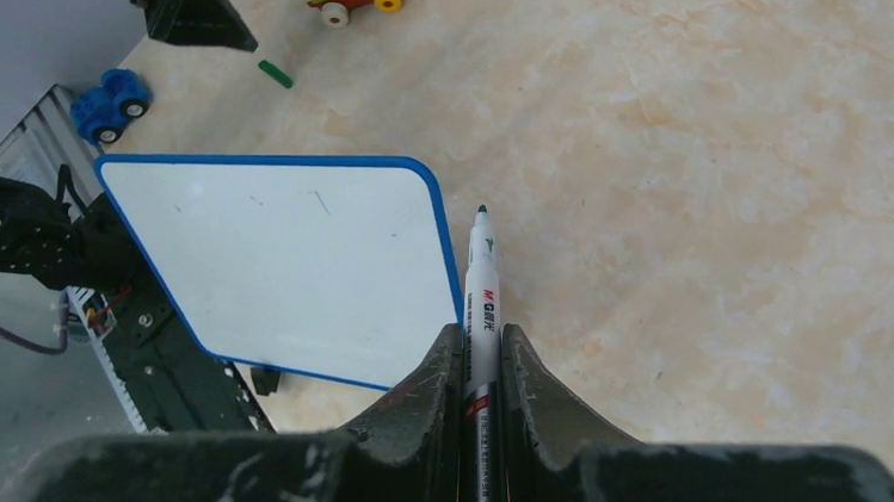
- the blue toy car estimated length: 9.9 centimeters.
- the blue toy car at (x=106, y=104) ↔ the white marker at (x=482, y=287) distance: 68.5 centimeters.
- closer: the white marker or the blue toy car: The white marker.
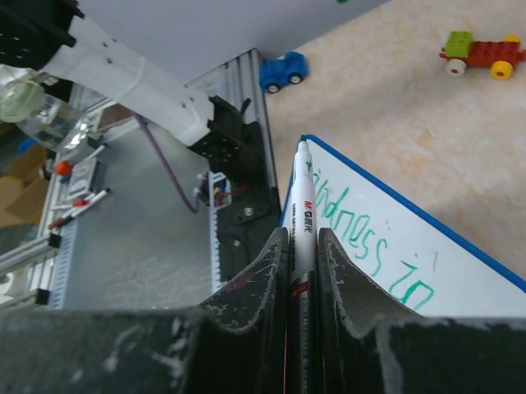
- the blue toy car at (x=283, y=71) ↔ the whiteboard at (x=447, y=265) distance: 51.6 centimeters.
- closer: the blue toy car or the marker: The marker.
